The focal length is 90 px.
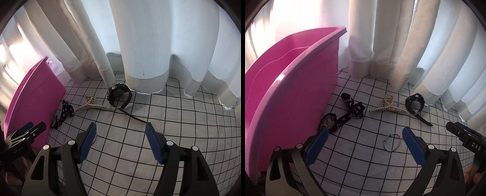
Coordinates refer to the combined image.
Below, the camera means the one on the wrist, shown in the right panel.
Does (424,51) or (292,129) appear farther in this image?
(424,51)

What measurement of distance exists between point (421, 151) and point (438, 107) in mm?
383

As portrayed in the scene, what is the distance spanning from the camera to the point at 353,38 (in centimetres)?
22.8

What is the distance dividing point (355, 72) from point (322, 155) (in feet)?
0.95

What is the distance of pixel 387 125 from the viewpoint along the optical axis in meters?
0.25

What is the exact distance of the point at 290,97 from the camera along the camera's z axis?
91mm

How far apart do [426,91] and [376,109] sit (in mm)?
189

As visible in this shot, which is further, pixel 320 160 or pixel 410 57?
pixel 410 57

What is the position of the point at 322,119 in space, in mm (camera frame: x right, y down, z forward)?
(-120, 52, 238)

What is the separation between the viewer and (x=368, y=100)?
29.3 centimetres

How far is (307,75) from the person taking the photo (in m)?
0.12

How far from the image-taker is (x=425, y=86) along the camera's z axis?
0.26m

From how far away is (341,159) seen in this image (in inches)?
7.41

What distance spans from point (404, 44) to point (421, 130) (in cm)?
27.3

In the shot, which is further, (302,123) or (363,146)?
(363,146)

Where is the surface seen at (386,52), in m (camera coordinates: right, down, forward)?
(0.071, -0.157, 0.266)

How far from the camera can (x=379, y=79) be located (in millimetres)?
354
